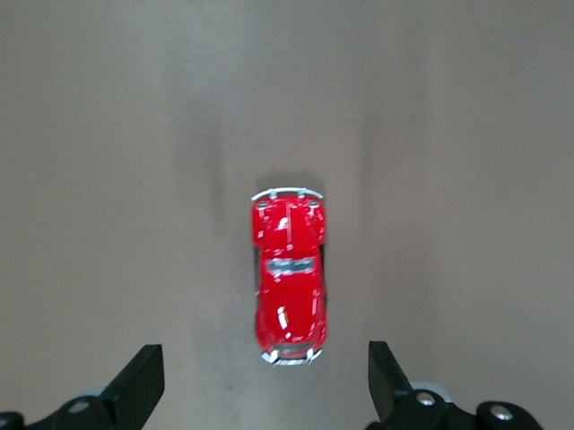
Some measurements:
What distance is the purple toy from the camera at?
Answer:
no purple toy visible
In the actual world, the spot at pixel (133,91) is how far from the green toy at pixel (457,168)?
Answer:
can't see any green toy
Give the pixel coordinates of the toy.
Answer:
(290,279)
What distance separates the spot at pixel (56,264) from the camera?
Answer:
about 22.6 cm
